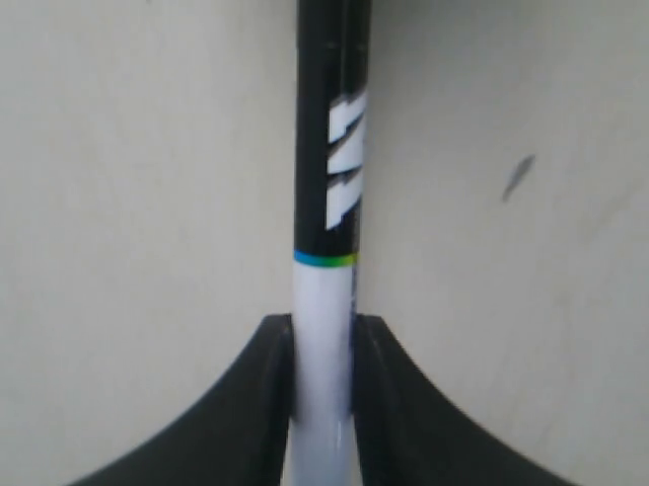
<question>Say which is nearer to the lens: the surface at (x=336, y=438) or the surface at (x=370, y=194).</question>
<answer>The surface at (x=336, y=438).</answer>
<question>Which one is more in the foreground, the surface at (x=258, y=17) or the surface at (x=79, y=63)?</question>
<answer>The surface at (x=258, y=17).</answer>
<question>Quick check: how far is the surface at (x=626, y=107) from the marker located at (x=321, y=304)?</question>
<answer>7.6 cm.</answer>
